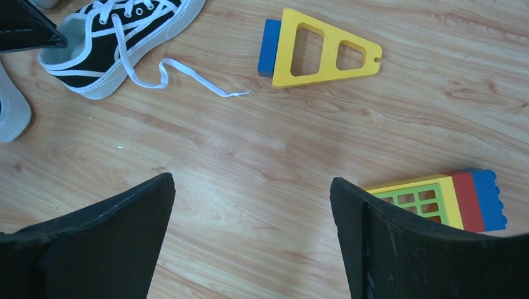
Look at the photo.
Question: If the camera were pointing due south, would the blue brick seen at (483, 175) be west or east of the shoe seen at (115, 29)?
Answer: west

Question: Suppose someone rolled the shoe directly at the blue-and-yellow block seen at (272, 25). Would it head toward the left or right of the photo?
Answer: right

Question: If the robot collected items in top-down order as shown in the photo, which of the blue brick seen at (483, 175) or the blue-and-yellow block seen at (272, 25) would be collected later?
Answer: the blue brick

Question: Suppose the image is rotated 180 degrees. Which of the blue brick seen at (483, 175) or the blue-and-yellow block seen at (272, 25) would end up nearer the top edge?
Answer: the blue brick

